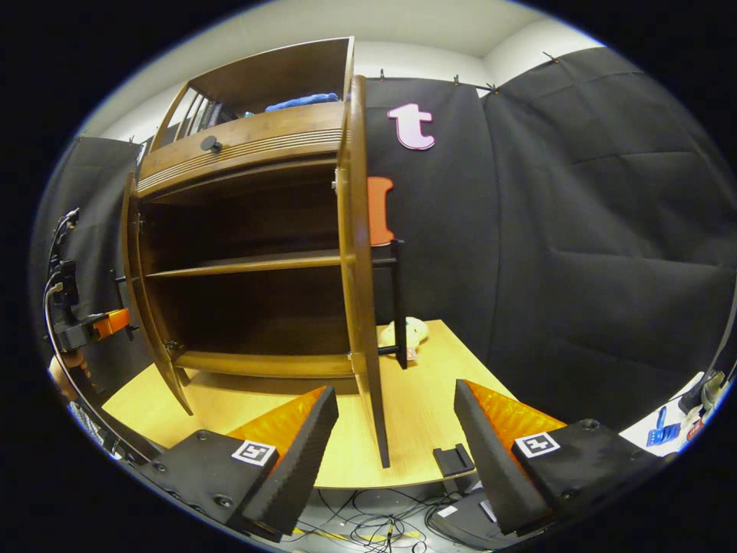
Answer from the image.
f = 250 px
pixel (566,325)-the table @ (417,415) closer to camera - the table @ (417,415)
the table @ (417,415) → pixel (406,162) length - 1.08m
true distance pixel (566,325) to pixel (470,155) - 0.94m
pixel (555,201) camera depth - 0.67m
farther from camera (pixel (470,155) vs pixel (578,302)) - pixel (470,155)
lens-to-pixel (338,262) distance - 0.47m
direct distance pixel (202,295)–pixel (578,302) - 1.33m
